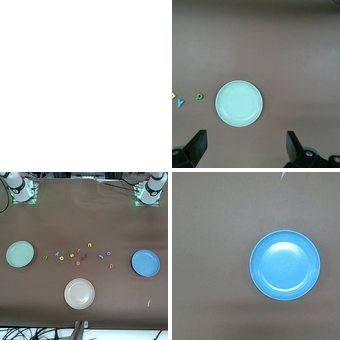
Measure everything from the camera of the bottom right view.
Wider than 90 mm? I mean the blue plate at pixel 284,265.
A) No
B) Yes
B
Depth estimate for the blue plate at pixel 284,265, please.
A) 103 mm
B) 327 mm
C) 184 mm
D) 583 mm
D
